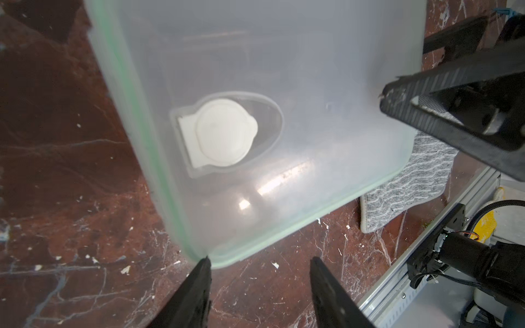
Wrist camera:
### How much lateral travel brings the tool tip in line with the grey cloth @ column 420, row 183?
Maybe 266 mm to the right.

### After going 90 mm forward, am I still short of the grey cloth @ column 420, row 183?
yes

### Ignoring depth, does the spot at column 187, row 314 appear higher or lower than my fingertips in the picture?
In the picture, the spot at column 187, row 314 appears lower than the fingertips.

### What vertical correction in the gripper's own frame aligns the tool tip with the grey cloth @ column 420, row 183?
Go 79 mm down.

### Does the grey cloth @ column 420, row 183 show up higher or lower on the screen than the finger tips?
The grey cloth @ column 420, row 183 is higher in the picture.

